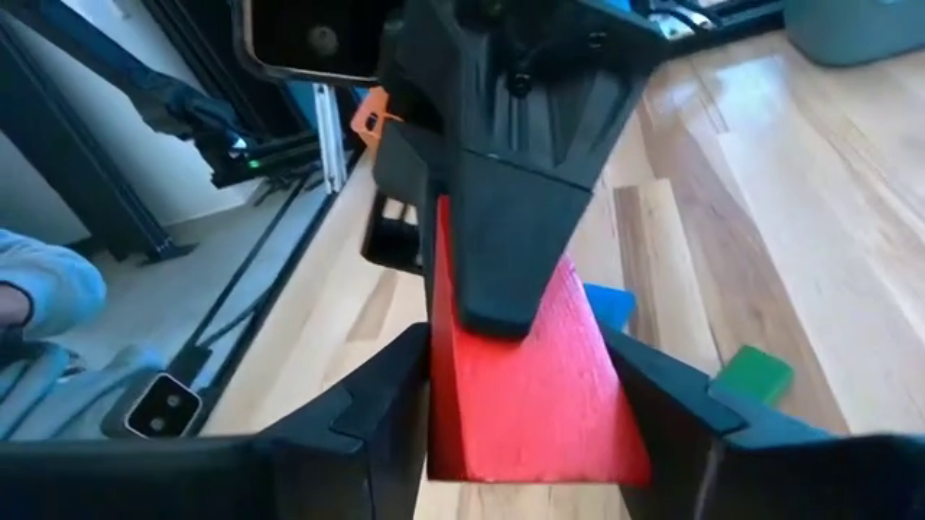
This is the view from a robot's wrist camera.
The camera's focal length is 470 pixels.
Measure the gap from the fingertips to the red block seen at (523, 379). (in mm) Just the number. 28
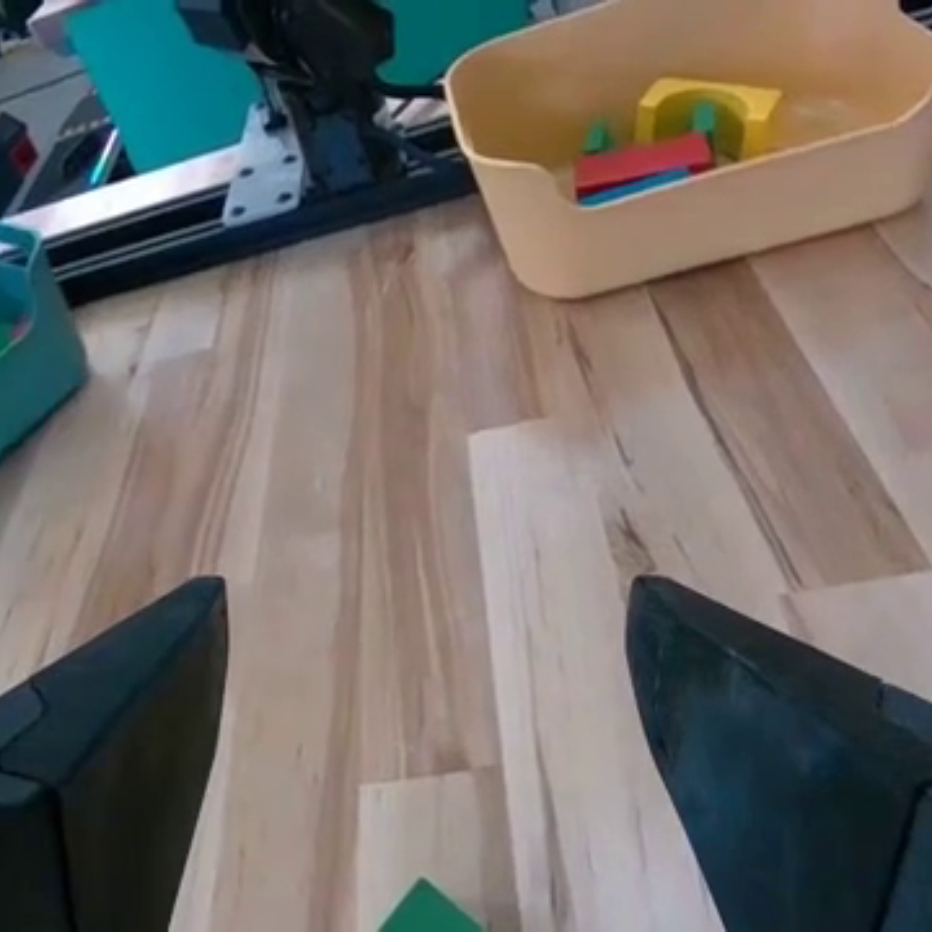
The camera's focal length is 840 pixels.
Measure the gap from the fingertips to the yellow bin seen at (563, 218). (in mm) Just the number. 276
